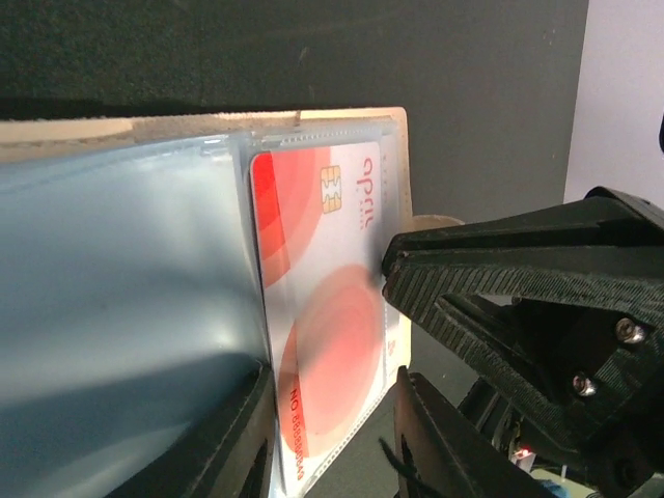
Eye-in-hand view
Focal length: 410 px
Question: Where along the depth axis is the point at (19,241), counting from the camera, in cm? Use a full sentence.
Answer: Along the camera's viewing axis, the point at (19,241) is 5 centimeters out.

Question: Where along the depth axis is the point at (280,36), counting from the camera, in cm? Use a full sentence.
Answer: Along the camera's viewing axis, the point at (280,36) is 9 centimeters out.

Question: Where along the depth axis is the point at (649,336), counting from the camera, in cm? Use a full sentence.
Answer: Along the camera's viewing axis, the point at (649,336) is 10 centimeters out.

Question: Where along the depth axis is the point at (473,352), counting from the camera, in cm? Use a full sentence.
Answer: Along the camera's viewing axis, the point at (473,352) is 12 centimeters out.

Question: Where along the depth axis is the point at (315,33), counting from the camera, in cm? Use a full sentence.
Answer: Along the camera's viewing axis, the point at (315,33) is 10 centimeters out.

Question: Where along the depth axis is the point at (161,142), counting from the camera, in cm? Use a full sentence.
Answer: Along the camera's viewing axis, the point at (161,142) is 7 centimeters out.

